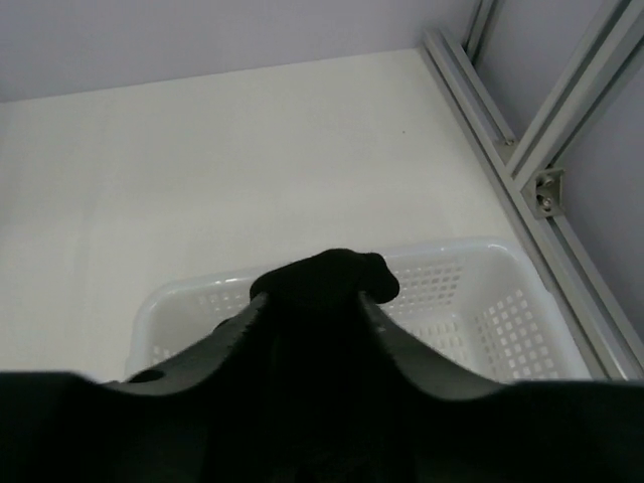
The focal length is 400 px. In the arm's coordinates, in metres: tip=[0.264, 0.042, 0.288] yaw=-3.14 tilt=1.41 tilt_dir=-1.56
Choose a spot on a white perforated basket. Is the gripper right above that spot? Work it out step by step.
White perforated basket: at (475, 301)
Spot straight below the gripper: (312, 298)
Gap right in the image ≈ 0.155 m
Gap up in the image ≈ 0.098 m
Image right, in the arm's axes = (cos(yaw), sin(yaw)) = (cos(-3.14), sin(-3.14)) = (-1.000, -0.002)
Image up, in the arm's axes = (-sin(yaw), cos(yaw)) = (0.002, -1.000)
Move = gap right × image right + gap up × image up = 0.155 × (-1.000, -0.002) + 0.098 × (0.002, -1.000) = (-0.155, -0.098) m
Target = tip + move = (0.264, 0.042) + (-0.155, -0.098) = (0.109, -0.056) m
Length of the move = √((-0.155)² + (-0.098)²) = 0.183 m
Lined up (within 0.02 m)? 0.183 ≥ 0.02, so no
